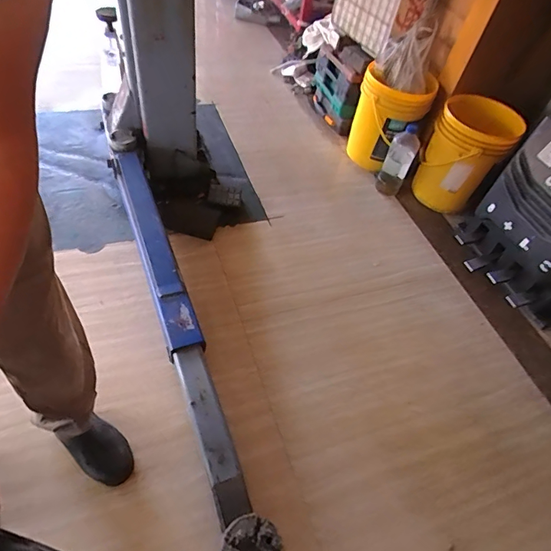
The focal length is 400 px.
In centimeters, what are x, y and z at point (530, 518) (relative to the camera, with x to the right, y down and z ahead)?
(59.1, 56.4, 93.9)

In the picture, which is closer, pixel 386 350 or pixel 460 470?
pixel 460 470

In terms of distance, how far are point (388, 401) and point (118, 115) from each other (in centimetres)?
122.1

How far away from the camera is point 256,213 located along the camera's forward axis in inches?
58.12

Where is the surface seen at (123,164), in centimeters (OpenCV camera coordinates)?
(-48.1, -35.0, 128.2)

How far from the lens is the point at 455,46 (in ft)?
4.254

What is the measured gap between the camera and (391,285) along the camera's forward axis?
1.348 meters

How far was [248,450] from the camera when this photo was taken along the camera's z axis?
99.0 cm

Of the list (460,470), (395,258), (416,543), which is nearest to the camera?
(416,543)

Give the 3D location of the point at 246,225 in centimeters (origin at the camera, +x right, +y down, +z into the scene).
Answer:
(-10.5, -17.8, 144.1)

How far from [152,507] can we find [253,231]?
2.920 feet

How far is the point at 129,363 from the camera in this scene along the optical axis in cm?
108.9

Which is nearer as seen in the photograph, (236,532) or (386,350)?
(236,532)

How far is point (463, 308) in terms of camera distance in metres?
1.321

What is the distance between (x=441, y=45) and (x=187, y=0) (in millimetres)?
851

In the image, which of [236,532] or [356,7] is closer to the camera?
[236,532]

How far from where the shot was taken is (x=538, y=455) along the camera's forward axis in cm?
104.1

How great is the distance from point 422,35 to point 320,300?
3.241 feet

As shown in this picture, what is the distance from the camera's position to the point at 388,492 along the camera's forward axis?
95.5 centimetres

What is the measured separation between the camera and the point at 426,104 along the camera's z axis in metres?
1.464

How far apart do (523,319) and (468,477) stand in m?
0.581

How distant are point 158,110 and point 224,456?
3.320 feet

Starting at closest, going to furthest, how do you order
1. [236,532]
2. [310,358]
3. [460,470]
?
[236,532] → [460,470] → [310,358]
